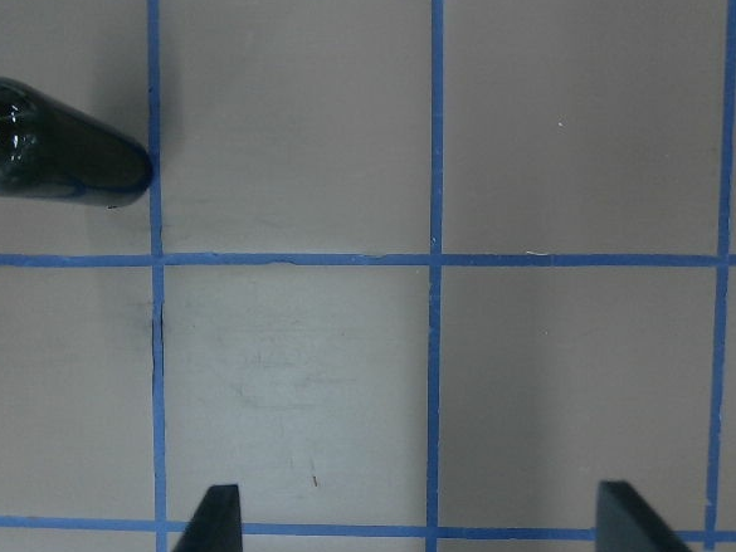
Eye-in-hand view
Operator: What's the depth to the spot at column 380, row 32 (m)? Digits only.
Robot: 0.488
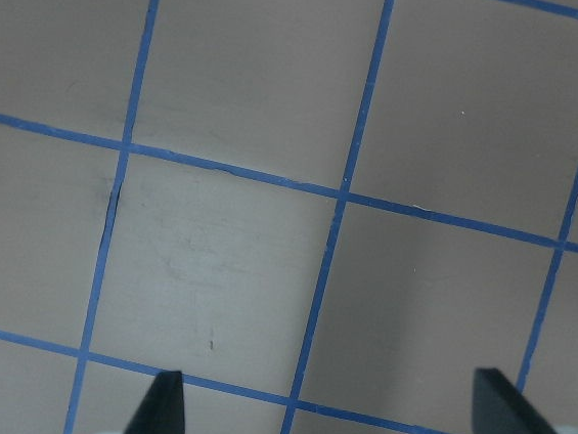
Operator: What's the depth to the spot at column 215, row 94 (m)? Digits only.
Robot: 0.499
